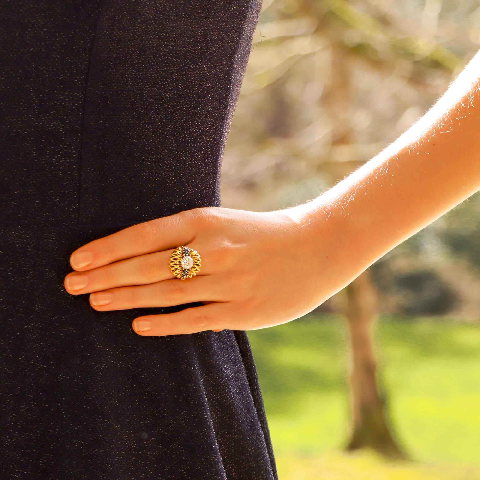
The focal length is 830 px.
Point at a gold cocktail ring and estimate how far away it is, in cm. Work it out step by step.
Location: (184, 262)
Endpoints: (182, 279), (186, 246)
Size in the image = sqrt((186 - 182)**2 + (279 - 246)**2) = 33 px
Real size ~ 2.1 cm
Depth = focal length * real size / size in the image = 830 * 2.1 / 33 = 52.8 cm
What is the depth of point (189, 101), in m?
0.528
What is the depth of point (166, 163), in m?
0.530
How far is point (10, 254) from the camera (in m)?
0.509
